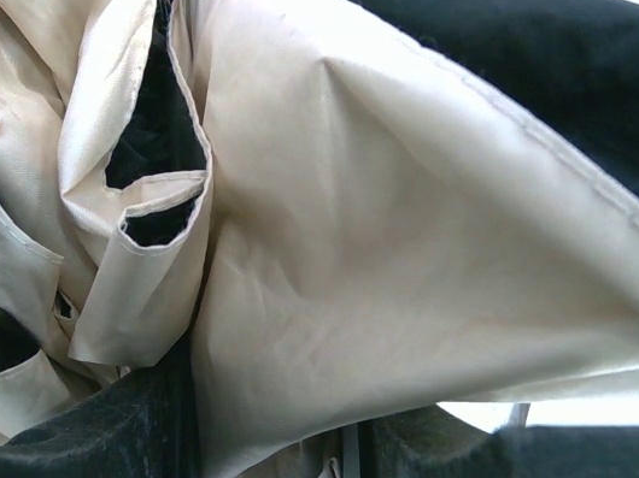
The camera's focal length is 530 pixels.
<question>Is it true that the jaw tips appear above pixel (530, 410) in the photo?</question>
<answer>Yes</answer>
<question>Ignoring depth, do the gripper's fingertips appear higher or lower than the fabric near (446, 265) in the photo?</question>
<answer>Lower</answer>
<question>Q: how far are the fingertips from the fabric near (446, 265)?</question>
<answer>Approx. 3.1 inches</answer>
